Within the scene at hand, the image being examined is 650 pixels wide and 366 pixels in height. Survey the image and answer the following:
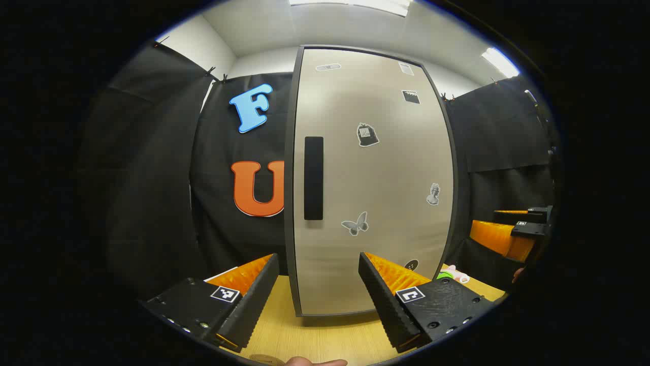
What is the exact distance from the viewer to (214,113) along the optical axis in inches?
26.95

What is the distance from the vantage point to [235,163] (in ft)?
2.277

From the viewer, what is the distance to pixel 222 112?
0.696 m

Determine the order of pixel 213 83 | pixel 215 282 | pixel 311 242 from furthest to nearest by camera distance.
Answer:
pixel 213 83 > pixel 311 242 > pixel 215 282

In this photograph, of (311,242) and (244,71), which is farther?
(244,71)

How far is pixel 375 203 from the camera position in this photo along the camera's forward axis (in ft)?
0.883

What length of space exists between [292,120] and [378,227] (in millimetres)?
267

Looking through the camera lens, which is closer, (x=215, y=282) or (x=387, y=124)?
(x=215, y=282)

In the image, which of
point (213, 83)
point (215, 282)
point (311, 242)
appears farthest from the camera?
point (213, 83)

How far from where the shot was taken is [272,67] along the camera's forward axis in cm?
75.2

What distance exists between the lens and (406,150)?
27.2 centimetres

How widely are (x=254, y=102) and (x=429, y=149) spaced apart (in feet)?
2.823

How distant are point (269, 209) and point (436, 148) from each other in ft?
2.177

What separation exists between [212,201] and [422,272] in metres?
0.878

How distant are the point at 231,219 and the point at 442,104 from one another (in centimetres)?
92.5

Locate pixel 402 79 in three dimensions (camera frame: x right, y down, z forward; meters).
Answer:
(0.191, -0.290, 0.277)

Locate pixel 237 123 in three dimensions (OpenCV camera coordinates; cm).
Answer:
(-44.6, -36.4, 71.2)

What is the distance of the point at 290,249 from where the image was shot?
0.260 m

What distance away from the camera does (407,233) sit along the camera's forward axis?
0.271 meters

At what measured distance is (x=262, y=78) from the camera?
2.428 ft

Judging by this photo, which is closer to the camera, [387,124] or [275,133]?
[387,124]

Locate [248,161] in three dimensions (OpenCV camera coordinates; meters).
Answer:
(-0.354, -0.124, 0.701)

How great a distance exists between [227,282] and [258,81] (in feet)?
3.543
